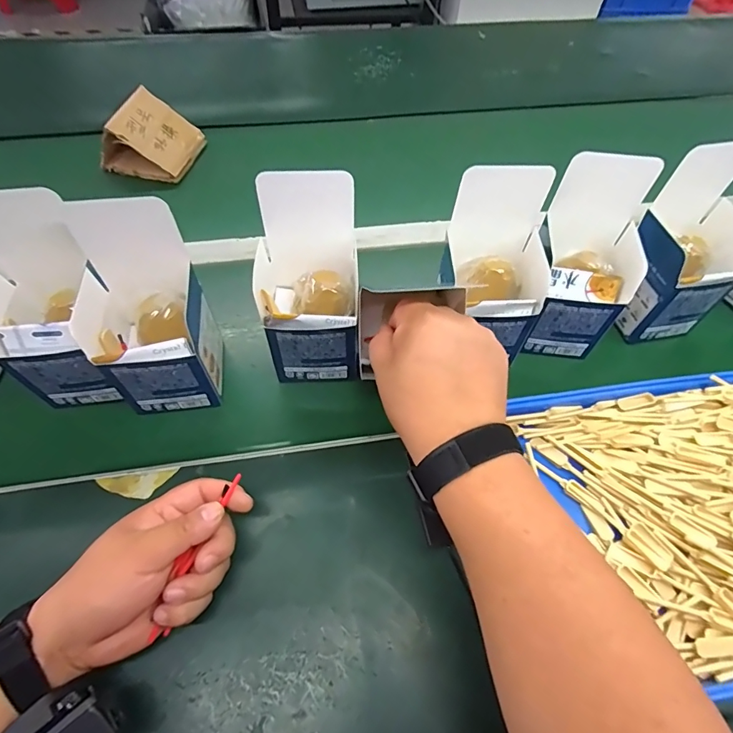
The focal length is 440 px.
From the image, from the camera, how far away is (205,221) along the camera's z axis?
68.0cm

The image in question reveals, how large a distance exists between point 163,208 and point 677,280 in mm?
461

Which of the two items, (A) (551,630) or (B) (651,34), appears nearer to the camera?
(A) (551,630)

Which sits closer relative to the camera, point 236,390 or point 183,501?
point 183,501

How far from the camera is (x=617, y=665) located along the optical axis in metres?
0.205

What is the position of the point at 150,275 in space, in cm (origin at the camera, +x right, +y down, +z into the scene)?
(-19.2, -8.1, 39.4)

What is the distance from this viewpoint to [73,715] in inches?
10.28

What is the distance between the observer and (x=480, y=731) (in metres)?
0.304

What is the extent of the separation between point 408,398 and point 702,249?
0.378 meters

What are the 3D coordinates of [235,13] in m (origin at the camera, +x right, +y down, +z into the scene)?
(-0.629, -1.690, 2.122)

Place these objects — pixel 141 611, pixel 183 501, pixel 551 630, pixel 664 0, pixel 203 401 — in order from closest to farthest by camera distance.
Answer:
pixel 551 630 → pixel 141 611 → pixel 183 501 → pixel 203 401 → pixel 664 0

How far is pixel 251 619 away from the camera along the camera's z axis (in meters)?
0.347

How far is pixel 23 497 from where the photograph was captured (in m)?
0.387

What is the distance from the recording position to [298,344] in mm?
407

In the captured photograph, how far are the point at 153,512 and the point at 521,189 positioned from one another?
0.394m

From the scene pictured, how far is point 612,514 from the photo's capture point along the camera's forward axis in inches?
14.78

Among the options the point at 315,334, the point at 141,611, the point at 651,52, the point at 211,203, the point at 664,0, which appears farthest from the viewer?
the point at 664,0

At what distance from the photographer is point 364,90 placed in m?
0.790

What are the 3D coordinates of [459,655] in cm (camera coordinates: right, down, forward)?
(6.9, 21.5, 32.9)

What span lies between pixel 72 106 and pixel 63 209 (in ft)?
2.296

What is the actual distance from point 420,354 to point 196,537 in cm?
20.5

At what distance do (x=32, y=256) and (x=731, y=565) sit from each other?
0.608 metres

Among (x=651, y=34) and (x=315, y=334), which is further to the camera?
(x=651, y=34)
